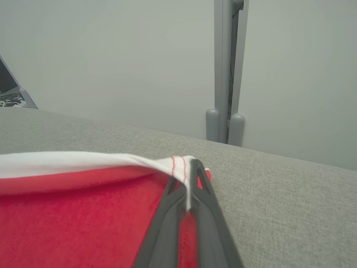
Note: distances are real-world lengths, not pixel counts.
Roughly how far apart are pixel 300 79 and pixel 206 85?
219mm

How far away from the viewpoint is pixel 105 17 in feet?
1.72

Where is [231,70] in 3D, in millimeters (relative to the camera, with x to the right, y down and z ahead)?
(132, -159, 466)

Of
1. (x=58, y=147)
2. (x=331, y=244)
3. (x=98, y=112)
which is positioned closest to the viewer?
(x=331, y=244)

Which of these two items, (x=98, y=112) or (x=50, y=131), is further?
(x=98, y=112)

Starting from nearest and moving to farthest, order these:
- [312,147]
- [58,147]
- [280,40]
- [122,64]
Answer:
[58,147] → [280,40] → [312,147] → [122,64]

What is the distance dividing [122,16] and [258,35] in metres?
0.35

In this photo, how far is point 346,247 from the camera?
110 millimetres

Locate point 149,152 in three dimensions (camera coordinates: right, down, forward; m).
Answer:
(-0.035, 0.022, 0.219)

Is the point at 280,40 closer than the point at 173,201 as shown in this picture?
No

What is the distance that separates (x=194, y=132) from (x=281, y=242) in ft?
1.68

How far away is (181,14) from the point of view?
43.4 cm

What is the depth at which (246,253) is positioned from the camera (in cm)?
11.3

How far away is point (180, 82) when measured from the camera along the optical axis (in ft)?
1.75

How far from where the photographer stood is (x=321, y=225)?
0.12 m

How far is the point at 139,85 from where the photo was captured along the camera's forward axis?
1.998 ft

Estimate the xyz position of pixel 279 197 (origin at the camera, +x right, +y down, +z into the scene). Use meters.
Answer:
(0.087, 0.054, 0.150)

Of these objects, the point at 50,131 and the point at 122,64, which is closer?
the point at 50,131

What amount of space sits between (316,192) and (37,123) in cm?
41.5

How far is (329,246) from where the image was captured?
0.366ft

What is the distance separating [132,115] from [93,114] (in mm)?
226

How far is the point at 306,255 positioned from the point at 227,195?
2.63 inches

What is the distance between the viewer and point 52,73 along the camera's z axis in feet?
2.54
